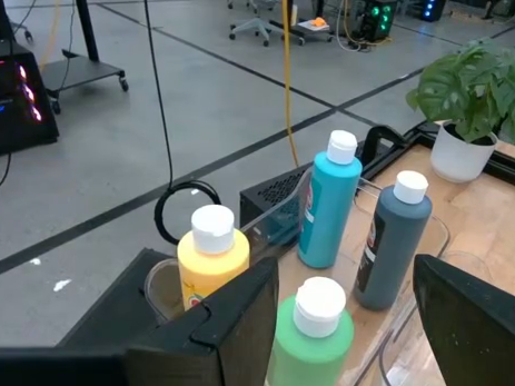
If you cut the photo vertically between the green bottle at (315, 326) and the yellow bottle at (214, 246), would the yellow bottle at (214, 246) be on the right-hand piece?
no
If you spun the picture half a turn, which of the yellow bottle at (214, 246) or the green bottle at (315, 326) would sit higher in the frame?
the green bottle
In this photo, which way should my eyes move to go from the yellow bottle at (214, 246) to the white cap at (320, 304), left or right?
right
